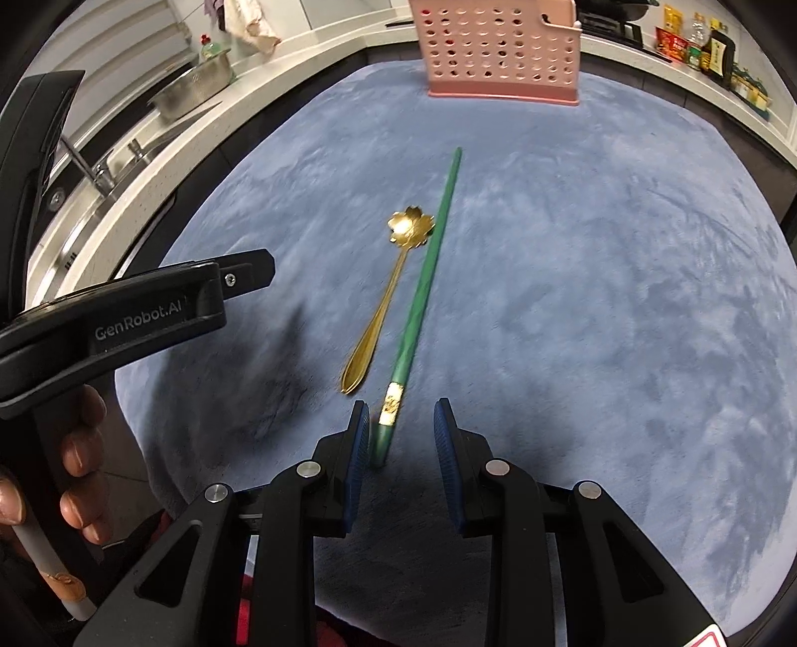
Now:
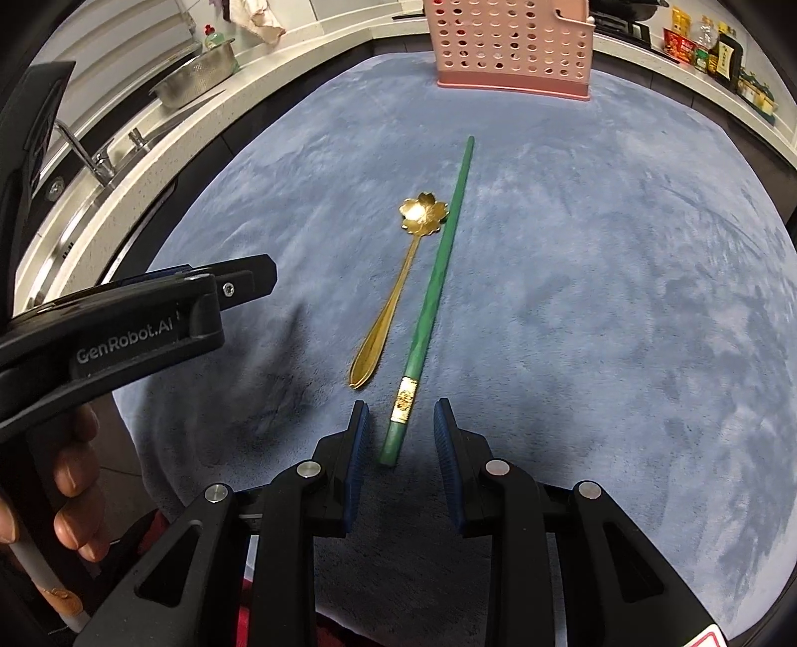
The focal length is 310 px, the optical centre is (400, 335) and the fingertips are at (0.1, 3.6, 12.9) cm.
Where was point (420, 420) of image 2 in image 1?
[407, 422]
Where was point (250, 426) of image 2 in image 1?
[250, 430]
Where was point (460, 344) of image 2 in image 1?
[444, 351]
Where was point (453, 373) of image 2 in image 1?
[437, 378]
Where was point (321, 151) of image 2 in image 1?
[314, 165]
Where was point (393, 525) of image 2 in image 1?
[382, 523]
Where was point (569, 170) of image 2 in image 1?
[554, 178]
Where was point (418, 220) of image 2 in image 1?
[406, 233]
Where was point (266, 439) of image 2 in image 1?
[265, 442]
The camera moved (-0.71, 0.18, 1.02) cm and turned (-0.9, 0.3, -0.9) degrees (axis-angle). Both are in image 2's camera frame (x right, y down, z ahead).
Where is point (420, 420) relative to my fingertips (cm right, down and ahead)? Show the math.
Same point in image 1: (407, 422)
Lens distortion: small
Without the rotation = (407, 422) rotated by (0.9, -0.3, 0.9) degrees = (404, 417)
Disparity in x = 404 - 420 = -16 px
Pixels from centre = 404 - 400 = 4 px
Depth = (focal length × move right - pixels from centre × move ahead) / disparity = (310 × (-0.71) - 4 × 1.02) / (-16) = (-220.1 - 4.08) / (-16) = -224.18 / (-16) = 14.0 cm
Right of the camera ≈ 0.9 cm
Down from the camera ≈ 4.0 cm
Offset = (right, down, depth) - fingertips = (0.9, 4.0, 14.0) - (0.1, 3.6, 12.9) = (0.8, 0.4, 1.1) cm
If I closed now, would that point be between the fingertips? maybe
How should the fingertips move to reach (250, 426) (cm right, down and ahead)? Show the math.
Same point in image 1: (250, 430)
Lens distortion: too large to triangulate
Estimated depth ≈ 14.6 cm
Right of the camera ≈ -8.0 cm
Down from the camera ≈ 4.9 cm
Offset = (right, down, depth) - fingertips = (-8.0, 4.9, 14.6) - (0.1, 3.6, 12.9) = (-8.1, 1.3, 1.7) cm
If I closed now, would that point be between the fingertips? no
